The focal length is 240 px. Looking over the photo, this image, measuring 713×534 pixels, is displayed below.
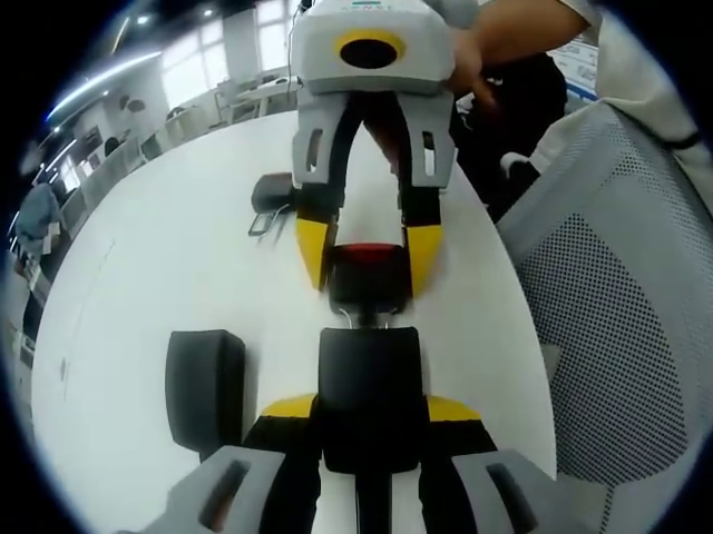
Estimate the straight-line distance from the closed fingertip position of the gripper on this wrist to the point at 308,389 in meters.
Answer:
0.040

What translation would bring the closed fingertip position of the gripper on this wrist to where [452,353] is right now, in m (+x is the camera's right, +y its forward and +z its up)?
(0.051, 0.023, 0.014)

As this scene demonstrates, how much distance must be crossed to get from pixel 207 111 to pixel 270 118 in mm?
3847

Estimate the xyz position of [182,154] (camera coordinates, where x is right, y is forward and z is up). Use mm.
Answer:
(-461, 389, 326)

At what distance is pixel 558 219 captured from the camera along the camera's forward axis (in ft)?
0.505

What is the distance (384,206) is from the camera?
21.7 cm

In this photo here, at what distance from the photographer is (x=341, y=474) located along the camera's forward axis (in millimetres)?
98

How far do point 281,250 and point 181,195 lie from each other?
0.814 ft

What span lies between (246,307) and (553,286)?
9.97 inches

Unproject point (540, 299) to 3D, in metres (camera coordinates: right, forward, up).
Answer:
(0.159, 0.172, -0.015)

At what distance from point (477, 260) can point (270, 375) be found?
0.176m

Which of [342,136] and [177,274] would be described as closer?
[342,136]

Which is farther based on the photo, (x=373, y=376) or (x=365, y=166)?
(x=365, y=166)

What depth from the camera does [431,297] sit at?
161mm

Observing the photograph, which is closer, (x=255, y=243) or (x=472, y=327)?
(x=472, y=327)

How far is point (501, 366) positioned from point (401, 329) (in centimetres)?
8.0

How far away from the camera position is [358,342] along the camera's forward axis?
113 millimetres

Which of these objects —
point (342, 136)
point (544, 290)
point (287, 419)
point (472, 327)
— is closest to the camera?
point (287, 419)

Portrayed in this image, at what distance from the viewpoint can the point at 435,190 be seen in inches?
5.00

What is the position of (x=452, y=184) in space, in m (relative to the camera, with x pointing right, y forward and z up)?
(0.101, 0.244, 0.116)

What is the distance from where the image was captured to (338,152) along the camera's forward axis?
0.427 ft

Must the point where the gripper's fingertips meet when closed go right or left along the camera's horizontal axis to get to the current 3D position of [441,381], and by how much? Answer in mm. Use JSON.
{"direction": "right", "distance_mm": 42}

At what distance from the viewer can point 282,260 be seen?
0.180 metres

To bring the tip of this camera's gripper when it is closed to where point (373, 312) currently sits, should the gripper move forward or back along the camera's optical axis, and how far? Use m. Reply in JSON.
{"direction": "forward", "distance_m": 0.025}

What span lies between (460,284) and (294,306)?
0.398 feet

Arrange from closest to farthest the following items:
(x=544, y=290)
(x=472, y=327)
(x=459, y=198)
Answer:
(x=472, y=327)
(x=544, y=290)
(x=459, y=198)

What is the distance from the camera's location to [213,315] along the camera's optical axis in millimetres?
152
